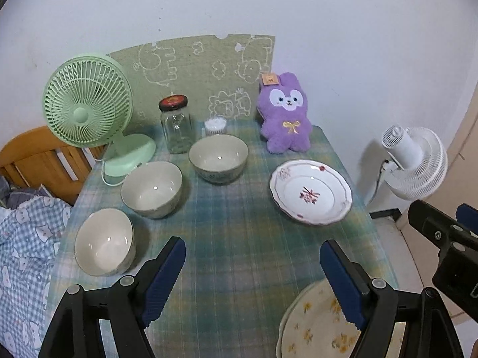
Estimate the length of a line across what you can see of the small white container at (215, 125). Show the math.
Real size ≈ 5.5 cm
Edges: (204, 126), (226, 124)
Size in the image = √((226 − 204)² + (126 − 124)²) = 22 px
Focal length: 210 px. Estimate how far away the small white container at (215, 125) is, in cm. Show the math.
Depth = focal length × real size ÷ size in the image = 210 × 5.5 ÷ 22 = 52.5 cm
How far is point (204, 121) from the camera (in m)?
0.605
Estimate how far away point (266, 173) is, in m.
0.476
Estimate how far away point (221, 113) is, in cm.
59.7
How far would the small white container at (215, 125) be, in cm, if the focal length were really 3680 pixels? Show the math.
Depth = focal length × real size ÷ size in the image = 3680 × 5.5 ÷ 22 = 920.0 cm
